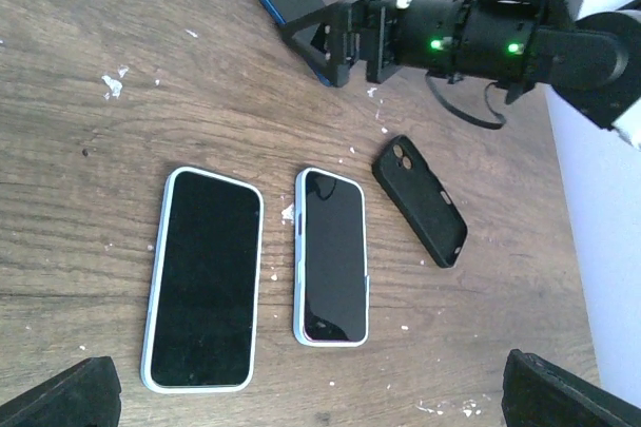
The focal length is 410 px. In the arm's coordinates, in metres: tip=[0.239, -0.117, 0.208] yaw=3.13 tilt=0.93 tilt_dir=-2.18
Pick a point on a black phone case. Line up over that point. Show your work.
Black phone case: at (414, 189)
Where the gripper would land: (112, 363)
Error right in the image ~ 0.294 m
Error up in the image ~ 0.179 m
Image right, in the arm's axes = (cos(yaw), sin(yaw)) = (cos(3.13), sin(3.13)) = (-1.000, 0.012)
Image up, in the arm's axes = (-sin(yaw), cos(yaw)) = (-0.012, -1.000)
Move = error right * image right + error up * image up = 0.294 * (-1.000, 0.012) + 0.179 * (-0.012, -1.000) = (-0.296, -0.175) m
New position = tip + move = (0.239, -0.117) + (-0.296, -0.175) = (-0.057, -0.292) m
Length of the move = sqrt((-0.296)**2 + (-0.175)**2) = 0.344 m
Lined up before moving (within 0.02 m)? 0.344 >= 0.02, so no
